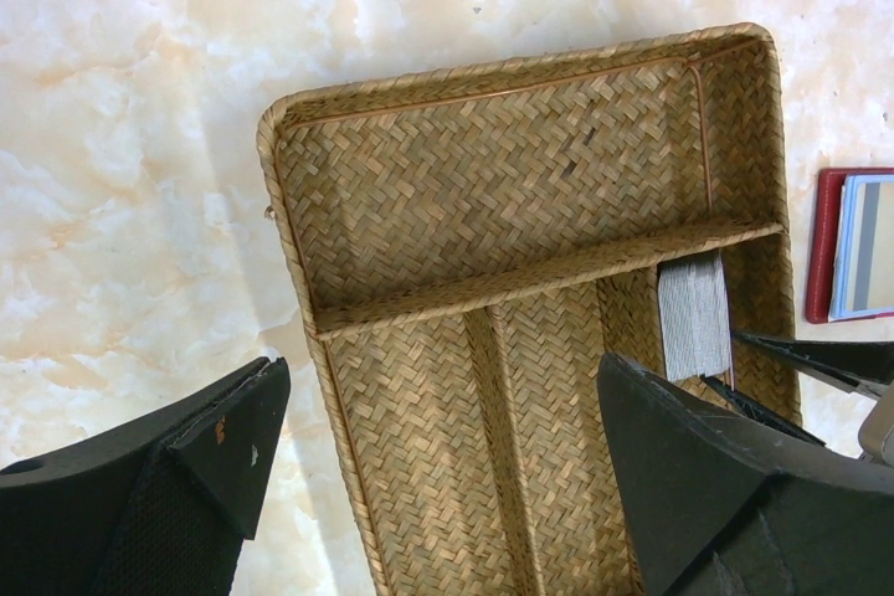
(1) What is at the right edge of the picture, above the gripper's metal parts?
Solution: A dark red case with light blue and grey contents
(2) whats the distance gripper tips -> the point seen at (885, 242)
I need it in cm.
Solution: About 37.2 centimetres.
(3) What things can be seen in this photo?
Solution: A woven basket, a stack of cards, a red case, gripper fingers, a marbled surface
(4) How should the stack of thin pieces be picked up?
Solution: Grip both sides firmly so they stay together
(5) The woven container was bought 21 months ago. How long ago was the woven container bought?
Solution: 21 months ago
